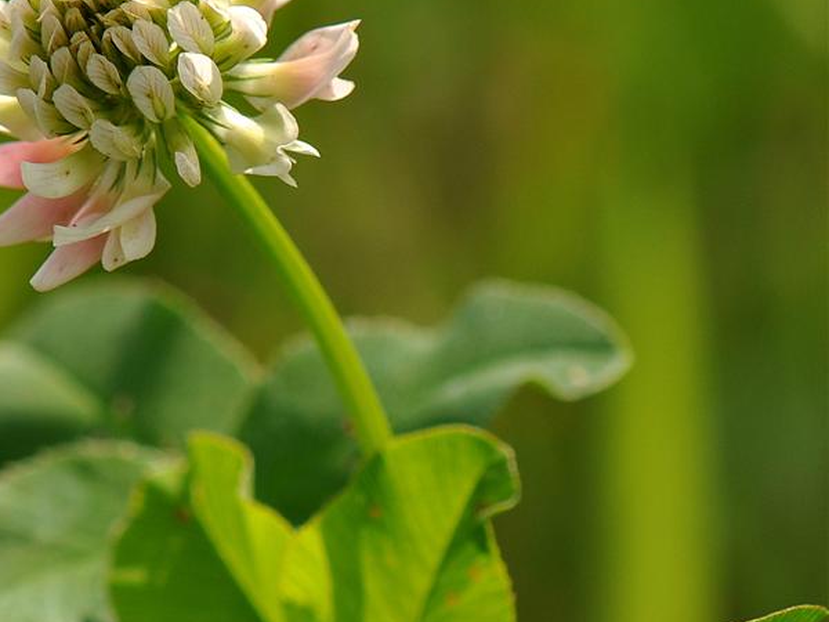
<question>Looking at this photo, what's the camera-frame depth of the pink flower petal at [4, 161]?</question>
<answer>6.5 inches</answer>
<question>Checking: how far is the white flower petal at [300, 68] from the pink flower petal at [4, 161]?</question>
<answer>0.7 inches</answer>
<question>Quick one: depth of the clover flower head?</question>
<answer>6.3 inches</answer>
